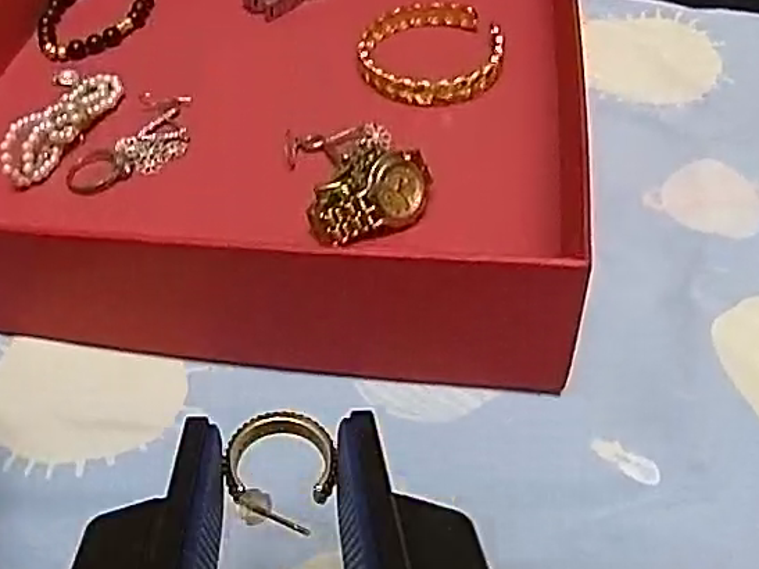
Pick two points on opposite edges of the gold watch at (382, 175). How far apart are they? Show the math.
True span ≈ 3.6 cm
Edges: (312, 195), (424, 164)
Span in the image = √((424 − 312)² + (195 − 164)²) = 116 px
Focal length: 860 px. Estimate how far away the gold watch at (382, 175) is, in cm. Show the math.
Distance from the camera = focal length × true span / span in the image = 860 × 3.6 / 116 = 26.7 cm
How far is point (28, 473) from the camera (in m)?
0.217
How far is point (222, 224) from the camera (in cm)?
27.7
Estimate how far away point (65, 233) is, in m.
0.209
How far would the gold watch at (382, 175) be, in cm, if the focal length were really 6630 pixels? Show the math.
Distance from the camera = focal length × true span / span in the image = 6630 × 3.6 / 116 = 205.8 cm
